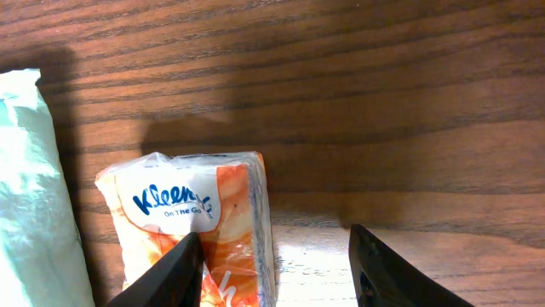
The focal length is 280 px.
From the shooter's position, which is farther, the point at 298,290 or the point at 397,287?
the point at 298,290

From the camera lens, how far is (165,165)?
91 millimetres

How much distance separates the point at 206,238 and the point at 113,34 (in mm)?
86

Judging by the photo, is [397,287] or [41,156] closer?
[397,287]

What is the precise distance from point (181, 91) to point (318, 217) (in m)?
0.07

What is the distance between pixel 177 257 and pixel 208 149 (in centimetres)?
4.5

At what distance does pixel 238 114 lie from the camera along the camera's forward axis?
0.343ft

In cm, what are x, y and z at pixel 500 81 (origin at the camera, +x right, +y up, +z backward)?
(7.6, 2.3, -9.0)

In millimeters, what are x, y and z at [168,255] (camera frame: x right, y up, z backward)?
(-28, -28, -76)

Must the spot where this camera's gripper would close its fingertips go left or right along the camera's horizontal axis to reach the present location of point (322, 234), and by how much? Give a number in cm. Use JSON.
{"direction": "right", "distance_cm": 2.0}

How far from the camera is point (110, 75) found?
0.11 m

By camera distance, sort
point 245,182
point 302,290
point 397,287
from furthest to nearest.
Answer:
point 302,290, point 245,182, point 397,287

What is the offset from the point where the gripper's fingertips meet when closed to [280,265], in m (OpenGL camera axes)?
(0.004, -0.011, -0.016)

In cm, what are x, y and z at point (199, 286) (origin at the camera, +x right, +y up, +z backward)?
(-2.3, -4.3, -8.9)

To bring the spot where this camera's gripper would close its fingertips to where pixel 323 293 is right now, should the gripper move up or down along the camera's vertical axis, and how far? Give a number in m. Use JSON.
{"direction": "down", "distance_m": 0.022}

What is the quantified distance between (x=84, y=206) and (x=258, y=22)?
106 millimetres

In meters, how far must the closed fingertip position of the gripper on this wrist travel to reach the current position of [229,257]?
0.01

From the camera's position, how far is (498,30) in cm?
8.8

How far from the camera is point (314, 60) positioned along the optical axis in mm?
98

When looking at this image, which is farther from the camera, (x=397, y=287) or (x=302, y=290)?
(x=302, y=290)

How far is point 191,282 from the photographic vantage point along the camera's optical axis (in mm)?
81

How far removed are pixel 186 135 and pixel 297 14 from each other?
0.198ft

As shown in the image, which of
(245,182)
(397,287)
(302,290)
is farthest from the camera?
(302,290)

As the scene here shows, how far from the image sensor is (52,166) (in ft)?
0.34

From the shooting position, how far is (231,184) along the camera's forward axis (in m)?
0.09

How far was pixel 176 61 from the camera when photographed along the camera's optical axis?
105 mm

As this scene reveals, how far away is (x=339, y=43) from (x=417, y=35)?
0.084 feet
